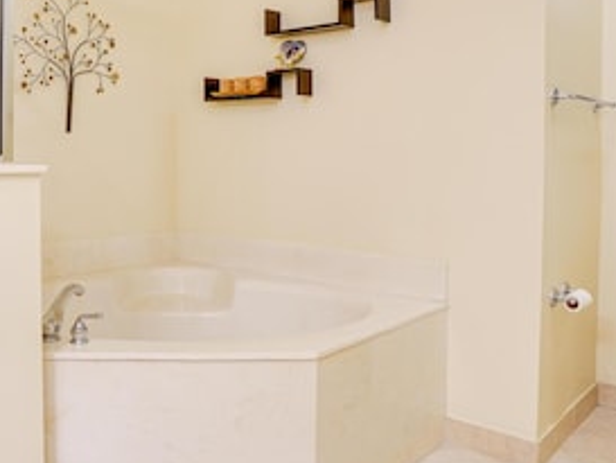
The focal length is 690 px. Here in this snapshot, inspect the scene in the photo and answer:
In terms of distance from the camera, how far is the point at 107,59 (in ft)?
10.0

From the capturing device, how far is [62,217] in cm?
295

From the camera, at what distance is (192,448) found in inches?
80.5

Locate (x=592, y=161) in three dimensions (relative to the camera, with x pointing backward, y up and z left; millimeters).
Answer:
(-3034, 301, -1133)

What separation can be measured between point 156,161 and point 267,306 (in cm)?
95

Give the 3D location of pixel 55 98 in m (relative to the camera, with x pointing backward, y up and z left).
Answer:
(-2.88, 0.58, 1.11)

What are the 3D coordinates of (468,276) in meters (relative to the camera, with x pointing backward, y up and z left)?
(-2.70, -0.15, -0.57)

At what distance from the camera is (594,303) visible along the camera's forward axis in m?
3.22

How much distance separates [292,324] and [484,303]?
0.76m

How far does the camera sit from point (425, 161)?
2.74 m

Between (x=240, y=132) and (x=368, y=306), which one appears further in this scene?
(x=240, y=132)

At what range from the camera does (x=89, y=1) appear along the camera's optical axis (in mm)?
2947

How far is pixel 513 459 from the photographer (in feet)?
8.82

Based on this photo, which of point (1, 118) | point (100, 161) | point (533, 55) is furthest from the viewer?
point (100, 161)

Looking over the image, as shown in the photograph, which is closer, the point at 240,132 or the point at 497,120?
the point at 497,120

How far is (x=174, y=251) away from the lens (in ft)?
11.5

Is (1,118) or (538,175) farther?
(538,175)

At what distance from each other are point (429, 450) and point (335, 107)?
137 centimetres

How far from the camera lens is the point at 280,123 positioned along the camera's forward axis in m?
3.11

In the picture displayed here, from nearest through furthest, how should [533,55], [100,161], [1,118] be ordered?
[1,118], [533,55], [100,161]

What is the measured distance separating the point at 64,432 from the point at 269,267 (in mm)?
1386

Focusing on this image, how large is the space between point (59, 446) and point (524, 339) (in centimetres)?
160

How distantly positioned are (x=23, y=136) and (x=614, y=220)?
252cm
